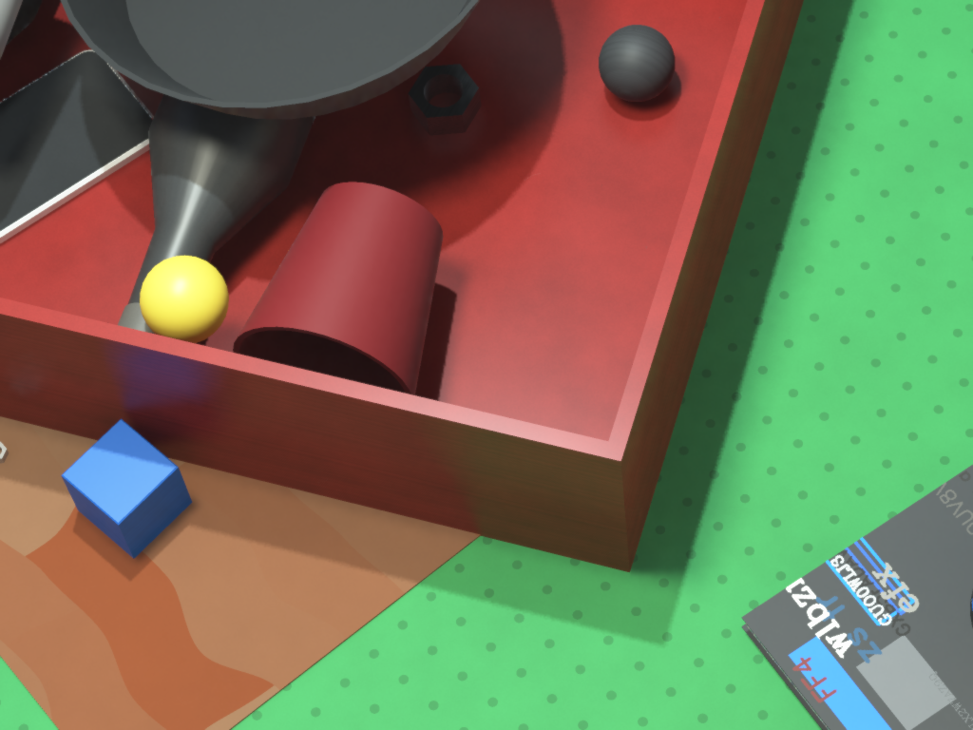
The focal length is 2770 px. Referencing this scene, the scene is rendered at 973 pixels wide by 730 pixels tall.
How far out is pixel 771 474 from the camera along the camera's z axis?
4.407 feet

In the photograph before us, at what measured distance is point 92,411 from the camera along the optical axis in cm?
134.9

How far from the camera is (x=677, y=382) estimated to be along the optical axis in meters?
1.34

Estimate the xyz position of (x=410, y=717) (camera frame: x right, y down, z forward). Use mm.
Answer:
(-35, 165, 1298)

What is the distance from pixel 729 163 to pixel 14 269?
0.38m

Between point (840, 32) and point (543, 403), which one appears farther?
point (840, 32)

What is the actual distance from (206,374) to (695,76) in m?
0.34

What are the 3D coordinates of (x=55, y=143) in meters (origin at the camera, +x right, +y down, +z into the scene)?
(-0.226, -0.117, 1.455)

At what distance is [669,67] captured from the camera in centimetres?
142.5

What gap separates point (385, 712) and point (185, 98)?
1.007 feet

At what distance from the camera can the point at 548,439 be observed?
122.7cm

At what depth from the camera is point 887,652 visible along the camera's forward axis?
1.28 meters

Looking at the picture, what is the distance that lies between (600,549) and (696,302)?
0.13 meters

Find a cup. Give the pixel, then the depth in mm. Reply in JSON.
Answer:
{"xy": [352, 290], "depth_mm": 1308}

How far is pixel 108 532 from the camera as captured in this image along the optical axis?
1.34m

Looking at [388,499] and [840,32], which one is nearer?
[388,499]

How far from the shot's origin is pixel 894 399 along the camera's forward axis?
53.44 inches

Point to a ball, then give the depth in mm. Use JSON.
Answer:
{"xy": [184, 298], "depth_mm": 1313}
